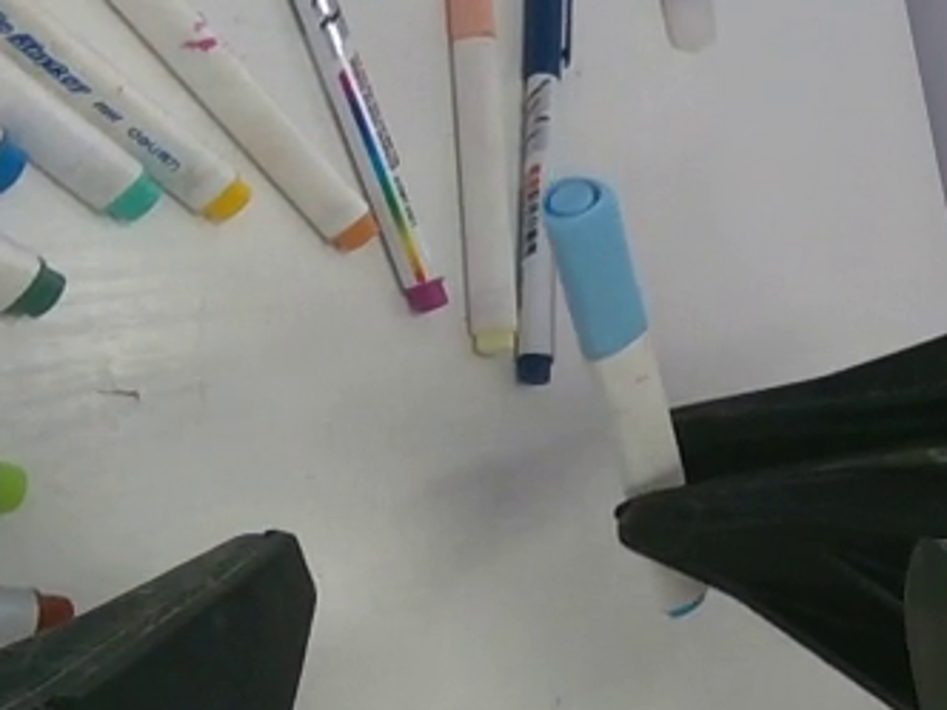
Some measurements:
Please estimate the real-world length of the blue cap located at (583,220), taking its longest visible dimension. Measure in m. approx. 0.030 meters
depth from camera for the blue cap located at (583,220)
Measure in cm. approx. 17.3 centimeters
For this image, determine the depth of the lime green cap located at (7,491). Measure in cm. approx. 19.6 centimeters
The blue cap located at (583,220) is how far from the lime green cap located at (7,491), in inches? approx. 4.5 inches
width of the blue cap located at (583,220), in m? approx. 0.011 meters
